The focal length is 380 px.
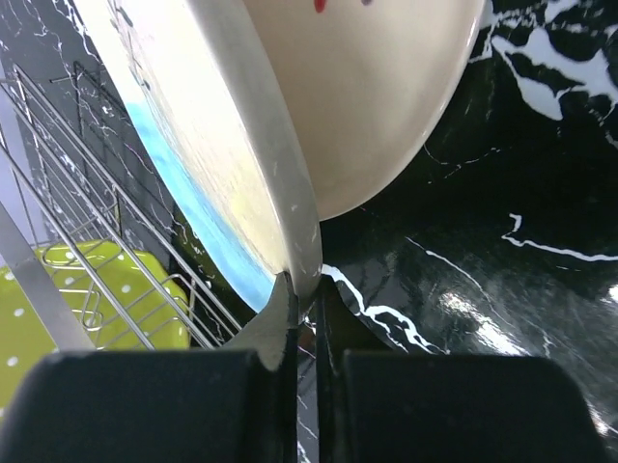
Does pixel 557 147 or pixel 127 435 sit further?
pixel 557 147

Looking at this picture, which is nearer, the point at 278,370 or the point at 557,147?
the point at 278,370

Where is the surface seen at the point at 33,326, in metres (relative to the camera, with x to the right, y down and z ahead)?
(-0.227, 0.074, 0.303)

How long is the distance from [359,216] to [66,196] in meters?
0.493

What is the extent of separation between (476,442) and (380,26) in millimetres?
129

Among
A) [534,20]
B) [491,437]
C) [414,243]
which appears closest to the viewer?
[491,437]

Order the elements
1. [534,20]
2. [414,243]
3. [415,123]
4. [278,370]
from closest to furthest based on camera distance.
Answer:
[278,370], [534,20], [415,123], [414,243]

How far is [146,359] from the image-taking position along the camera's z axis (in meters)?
0.034

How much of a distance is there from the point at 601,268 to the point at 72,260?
36.3 centimetres

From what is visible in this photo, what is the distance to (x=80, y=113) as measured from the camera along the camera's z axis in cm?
36.1

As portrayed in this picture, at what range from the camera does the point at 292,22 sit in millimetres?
149

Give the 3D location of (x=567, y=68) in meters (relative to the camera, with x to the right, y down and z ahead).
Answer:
(0.070, -0.046, 0.103)

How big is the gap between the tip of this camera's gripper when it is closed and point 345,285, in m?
0.052

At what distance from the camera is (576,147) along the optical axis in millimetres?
108

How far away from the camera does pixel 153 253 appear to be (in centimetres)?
36.5

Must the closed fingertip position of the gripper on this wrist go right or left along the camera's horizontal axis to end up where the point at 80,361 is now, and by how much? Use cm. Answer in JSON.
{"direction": "left", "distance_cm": 1.9}

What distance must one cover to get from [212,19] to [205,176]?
0.371ft

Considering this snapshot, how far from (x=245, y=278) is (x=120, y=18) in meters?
0.135

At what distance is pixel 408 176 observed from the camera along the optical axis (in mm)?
149

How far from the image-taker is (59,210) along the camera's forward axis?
0.569m

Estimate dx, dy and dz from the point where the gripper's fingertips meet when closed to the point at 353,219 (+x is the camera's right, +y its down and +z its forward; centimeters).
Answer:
(2.1, -2.7, 2.7)

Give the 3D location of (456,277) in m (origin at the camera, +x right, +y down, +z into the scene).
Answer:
(0.058, 0.017, 0.151)

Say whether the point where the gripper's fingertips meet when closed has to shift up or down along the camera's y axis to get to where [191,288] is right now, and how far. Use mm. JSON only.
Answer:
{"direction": "down", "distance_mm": 25}

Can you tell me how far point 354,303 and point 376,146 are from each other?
8.8cm

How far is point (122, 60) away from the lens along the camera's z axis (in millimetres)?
199

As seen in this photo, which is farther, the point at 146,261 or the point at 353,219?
the point at 146,261

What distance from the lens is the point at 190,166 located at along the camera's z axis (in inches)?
7.94
